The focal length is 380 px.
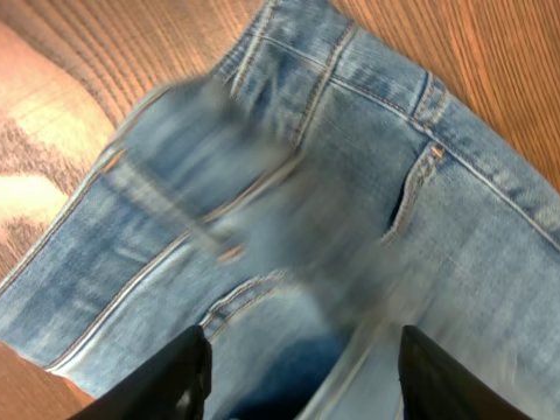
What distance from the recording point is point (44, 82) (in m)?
0.189

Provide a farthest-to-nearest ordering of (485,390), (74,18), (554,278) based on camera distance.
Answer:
(554,278), (74,18), (485,390)

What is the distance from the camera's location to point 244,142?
19.2 centimetres

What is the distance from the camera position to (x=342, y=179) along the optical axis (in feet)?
0.644

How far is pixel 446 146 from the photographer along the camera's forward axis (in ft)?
0.632

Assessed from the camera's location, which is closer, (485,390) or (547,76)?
(485,390)

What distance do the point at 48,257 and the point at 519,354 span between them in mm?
275

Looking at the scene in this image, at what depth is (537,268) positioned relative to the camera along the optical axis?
0.209 metres

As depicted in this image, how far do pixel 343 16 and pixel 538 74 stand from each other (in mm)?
107

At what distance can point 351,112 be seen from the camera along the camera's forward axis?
19.0 cm

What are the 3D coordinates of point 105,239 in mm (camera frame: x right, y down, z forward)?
(-90, 15, 202)

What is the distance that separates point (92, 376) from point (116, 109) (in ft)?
0.486

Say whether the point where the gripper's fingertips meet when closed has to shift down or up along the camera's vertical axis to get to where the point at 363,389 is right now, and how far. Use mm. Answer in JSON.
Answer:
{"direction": "down", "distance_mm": 72}

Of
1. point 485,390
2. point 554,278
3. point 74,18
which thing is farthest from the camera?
point 554,278

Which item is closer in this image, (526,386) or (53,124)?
(53,124)

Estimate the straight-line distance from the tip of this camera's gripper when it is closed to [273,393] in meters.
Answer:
0.147

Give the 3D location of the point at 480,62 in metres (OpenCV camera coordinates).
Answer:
(0.104, -0.076, 0.188)

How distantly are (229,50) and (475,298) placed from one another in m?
0.190

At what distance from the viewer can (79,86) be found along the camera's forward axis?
190 millimetres

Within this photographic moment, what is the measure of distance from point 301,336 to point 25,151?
0.172m

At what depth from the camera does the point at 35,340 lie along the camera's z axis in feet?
0.706

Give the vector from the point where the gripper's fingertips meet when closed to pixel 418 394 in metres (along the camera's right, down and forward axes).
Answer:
(0.024, 0.006, -0.016)

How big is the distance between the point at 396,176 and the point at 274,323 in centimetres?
10.4

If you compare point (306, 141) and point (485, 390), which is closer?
point (485, 390)

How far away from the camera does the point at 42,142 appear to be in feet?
0.639

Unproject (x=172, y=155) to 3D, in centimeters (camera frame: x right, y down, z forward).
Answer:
(-5.3, -2.7, 19.3)

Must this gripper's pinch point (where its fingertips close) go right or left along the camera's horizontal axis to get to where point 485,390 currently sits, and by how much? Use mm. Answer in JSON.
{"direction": "right", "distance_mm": 28}
